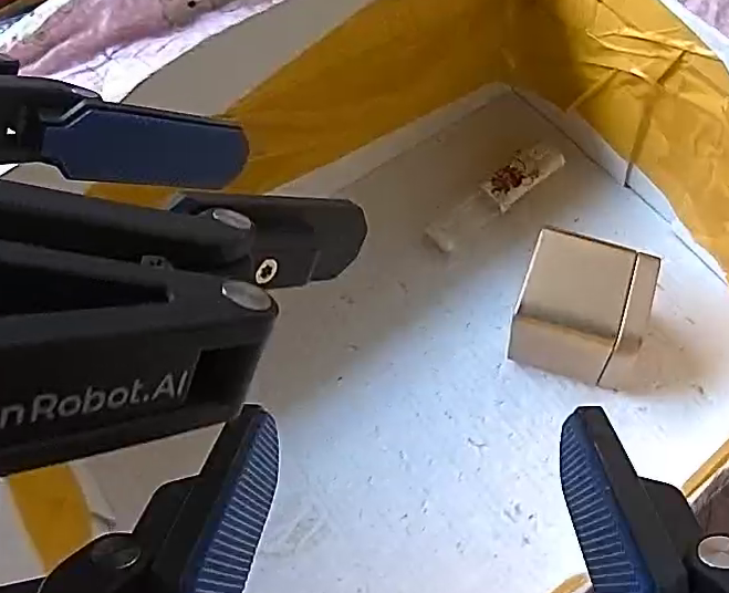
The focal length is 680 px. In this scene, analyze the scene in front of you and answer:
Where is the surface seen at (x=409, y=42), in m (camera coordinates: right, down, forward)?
(0.020, -0.118, 0.302)

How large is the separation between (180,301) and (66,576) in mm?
39

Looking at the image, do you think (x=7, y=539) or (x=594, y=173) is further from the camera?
(x=594, y=173)

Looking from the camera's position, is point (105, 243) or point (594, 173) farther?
point (594, 173)

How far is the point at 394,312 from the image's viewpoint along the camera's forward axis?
1.022 feet

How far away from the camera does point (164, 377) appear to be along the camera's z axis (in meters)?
0.080

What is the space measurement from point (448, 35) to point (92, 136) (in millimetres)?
219

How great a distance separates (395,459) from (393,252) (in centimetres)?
10.1

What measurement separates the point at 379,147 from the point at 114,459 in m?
0.203

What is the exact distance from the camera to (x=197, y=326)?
0.264ft

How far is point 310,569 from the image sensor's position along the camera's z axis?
26.1 centimetres

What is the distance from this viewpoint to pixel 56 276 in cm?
7.4

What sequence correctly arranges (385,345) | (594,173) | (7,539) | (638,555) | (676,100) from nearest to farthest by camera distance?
(638,555)
(7,539)
(676,100)
(385,345)
(594,173)

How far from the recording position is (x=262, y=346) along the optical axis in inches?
3.55

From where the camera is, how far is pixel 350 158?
340mm

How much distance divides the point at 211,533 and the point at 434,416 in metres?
0.205

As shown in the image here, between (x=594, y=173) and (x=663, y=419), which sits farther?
(x=594, y=173)

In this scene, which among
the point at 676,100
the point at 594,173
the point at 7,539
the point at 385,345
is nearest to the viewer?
the point at 7,539

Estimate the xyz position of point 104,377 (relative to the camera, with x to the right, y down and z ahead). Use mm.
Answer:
(-29, 9, 72)

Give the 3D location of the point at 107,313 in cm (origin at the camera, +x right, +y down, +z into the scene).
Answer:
(-2.9, 0.2, 7.4)

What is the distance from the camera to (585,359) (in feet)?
0.852

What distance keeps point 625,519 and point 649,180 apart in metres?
0.261

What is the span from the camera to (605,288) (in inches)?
9.91
